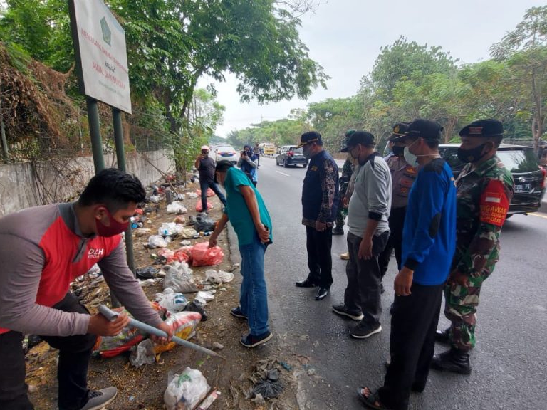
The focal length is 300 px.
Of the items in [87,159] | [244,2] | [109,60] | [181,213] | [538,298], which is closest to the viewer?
[109,60]

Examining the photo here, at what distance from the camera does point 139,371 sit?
2.25m

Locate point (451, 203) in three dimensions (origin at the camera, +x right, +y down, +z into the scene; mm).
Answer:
(1004, -10, 1698)

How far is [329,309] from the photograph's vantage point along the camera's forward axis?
3113 mm

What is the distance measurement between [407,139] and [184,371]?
2330mm

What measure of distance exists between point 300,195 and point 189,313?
745 cm

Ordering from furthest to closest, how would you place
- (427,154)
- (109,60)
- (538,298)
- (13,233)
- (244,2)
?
(244,2) > (538,298) > (109,60) > (427,154) > (13,233)

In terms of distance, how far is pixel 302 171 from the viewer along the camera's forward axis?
17940 millimetres

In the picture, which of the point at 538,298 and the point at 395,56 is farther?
the point at 395,56

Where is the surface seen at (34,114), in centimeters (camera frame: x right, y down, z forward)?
(-328, -124, 418)

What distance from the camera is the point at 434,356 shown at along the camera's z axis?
2379mm

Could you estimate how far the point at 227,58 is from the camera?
444 inches

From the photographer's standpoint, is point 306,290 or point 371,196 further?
point 306,290

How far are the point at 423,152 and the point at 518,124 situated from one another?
93.9 feet

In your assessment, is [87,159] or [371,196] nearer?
[371,196]

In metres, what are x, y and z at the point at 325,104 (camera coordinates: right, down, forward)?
(6.75, -12.86, 38.79)

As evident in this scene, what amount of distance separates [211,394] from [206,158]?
20.2 feet

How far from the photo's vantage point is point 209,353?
85.3 inches

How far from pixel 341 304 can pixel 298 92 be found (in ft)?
44.6

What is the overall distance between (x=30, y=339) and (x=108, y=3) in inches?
323

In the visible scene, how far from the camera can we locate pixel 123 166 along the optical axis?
2.62 m

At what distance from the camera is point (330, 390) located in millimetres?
2073

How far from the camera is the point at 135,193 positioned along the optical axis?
4.54 feet
